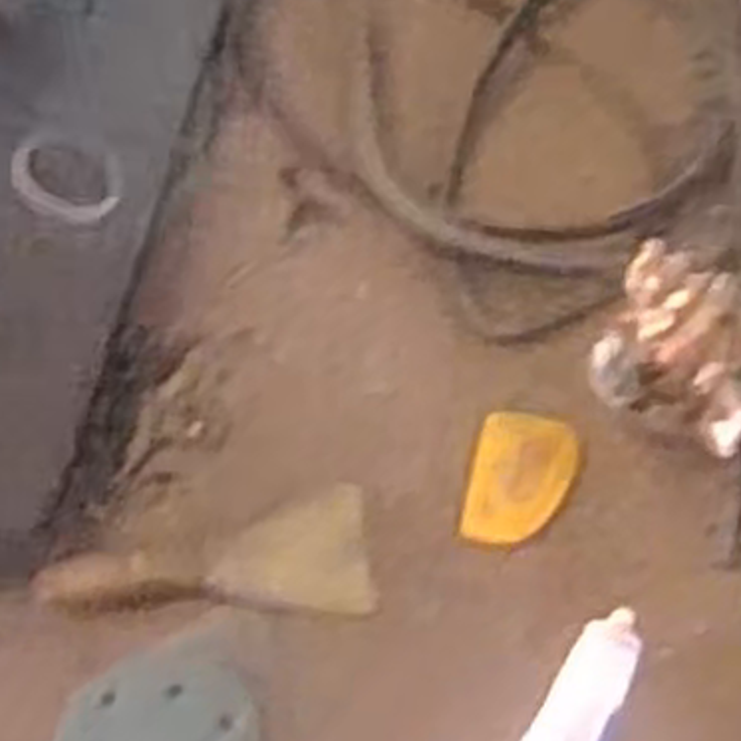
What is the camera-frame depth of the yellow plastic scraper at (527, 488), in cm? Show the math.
Opposite edges: (513, 411), (513, 549)
Physical size across the line of sight ≈ 9.0 cm
Size in the image = 549 - 411 = 138 px
Focal length ≈ 1570 px
Depth = focal length · physical size / size in the image = 1570 · 9.0 / 138 = 102.4 cm
